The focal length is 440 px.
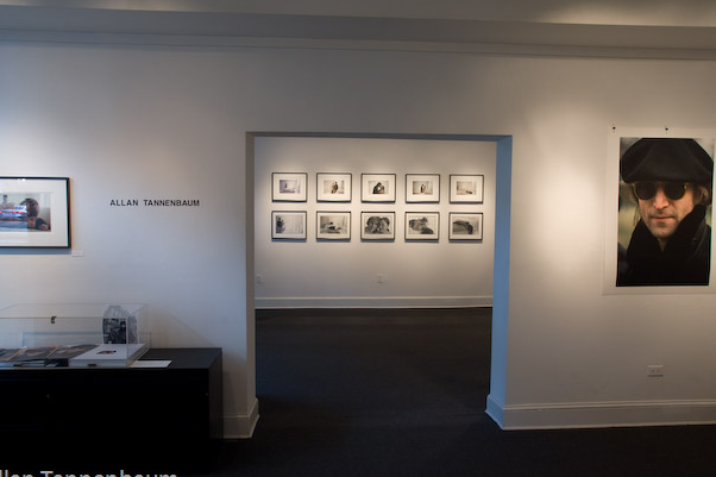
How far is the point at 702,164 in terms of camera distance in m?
4.18

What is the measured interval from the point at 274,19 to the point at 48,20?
1839mm

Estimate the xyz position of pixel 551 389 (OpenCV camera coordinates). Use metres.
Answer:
(1.85, 1.45, 4.22)

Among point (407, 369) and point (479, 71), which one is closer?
point (479, 71)

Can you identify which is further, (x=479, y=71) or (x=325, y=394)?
(x=325, y=394)

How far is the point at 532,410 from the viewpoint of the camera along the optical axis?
13.8ft

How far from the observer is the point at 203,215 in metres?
3.93

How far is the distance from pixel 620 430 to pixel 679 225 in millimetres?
2029

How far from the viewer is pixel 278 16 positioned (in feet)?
11.2

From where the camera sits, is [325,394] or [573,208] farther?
[325,394]

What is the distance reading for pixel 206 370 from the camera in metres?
3.46

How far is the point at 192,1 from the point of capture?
3332 mm

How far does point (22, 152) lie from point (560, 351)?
5196 mm

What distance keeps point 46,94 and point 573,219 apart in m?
4.87

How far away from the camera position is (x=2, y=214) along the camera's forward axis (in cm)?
382

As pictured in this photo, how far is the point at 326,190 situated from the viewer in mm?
8876

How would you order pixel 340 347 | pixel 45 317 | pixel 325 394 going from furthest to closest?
pixel 340 347 > pixel 325 394 > pixel 45 317

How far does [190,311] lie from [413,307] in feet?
19.2

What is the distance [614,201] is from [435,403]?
2.72 meters

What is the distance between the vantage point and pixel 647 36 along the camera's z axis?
377cm

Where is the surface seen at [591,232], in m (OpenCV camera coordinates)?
(2.22, -0.06, 4.17)

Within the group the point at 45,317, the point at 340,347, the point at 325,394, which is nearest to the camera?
the point at 45,317

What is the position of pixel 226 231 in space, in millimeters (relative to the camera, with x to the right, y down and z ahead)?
(-1180, -65, 3948)
